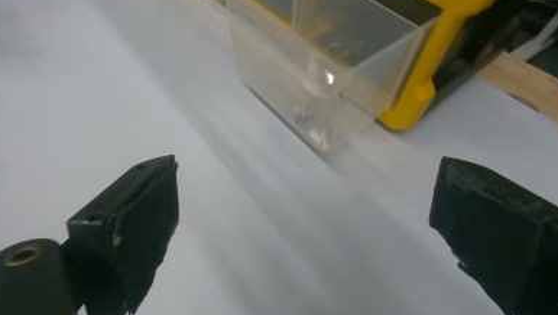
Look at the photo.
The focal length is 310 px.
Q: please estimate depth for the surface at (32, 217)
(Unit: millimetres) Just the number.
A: 215
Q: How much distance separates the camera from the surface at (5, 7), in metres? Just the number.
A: 0.350
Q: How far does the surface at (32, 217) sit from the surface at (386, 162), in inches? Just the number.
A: 10.4
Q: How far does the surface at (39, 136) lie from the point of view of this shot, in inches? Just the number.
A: 10.0
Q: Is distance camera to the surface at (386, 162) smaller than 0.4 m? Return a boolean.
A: true
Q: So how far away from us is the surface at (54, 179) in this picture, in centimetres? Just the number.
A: 23.1
